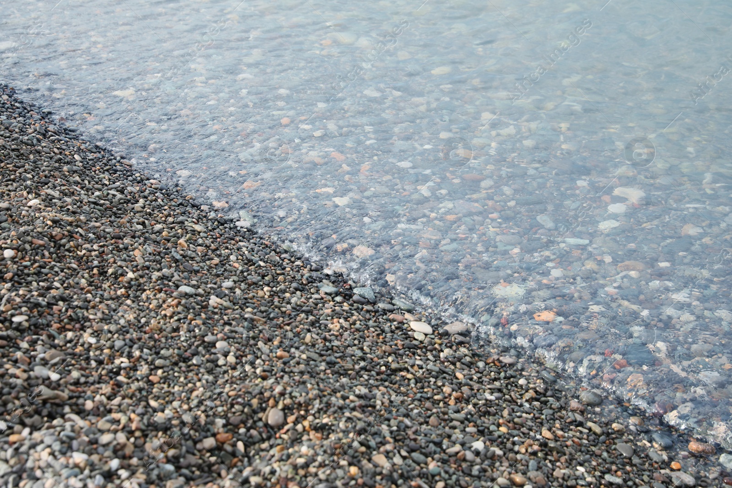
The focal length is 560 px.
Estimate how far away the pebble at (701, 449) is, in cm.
306.1
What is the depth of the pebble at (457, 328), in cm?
367.4
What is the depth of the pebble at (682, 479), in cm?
285.9
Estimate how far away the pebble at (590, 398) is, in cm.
328.9
